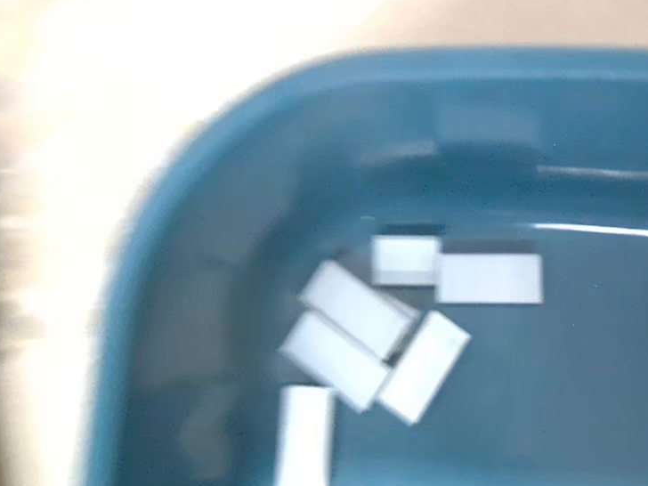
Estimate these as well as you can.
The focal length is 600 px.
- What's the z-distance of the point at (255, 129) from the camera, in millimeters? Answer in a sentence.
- From the viewpoint of this photo, the point at (255, 129) is 114 mm away.
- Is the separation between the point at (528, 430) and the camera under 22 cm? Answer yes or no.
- Yes
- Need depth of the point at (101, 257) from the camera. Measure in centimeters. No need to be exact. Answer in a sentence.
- The point at (101, 257) has a depth from the camera of 19 cm.
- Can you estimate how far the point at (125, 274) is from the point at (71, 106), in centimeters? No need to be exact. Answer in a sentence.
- As the crow flies, the point at (71, 106) to the point at (125, 274) is 10 cm.
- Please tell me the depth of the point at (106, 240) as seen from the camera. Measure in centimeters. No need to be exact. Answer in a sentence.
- The point at (106, 240) is at a depth of 19 cm.
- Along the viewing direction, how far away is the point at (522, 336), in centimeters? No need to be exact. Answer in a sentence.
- The point at (522, 336) sits 15 cm from the camera.
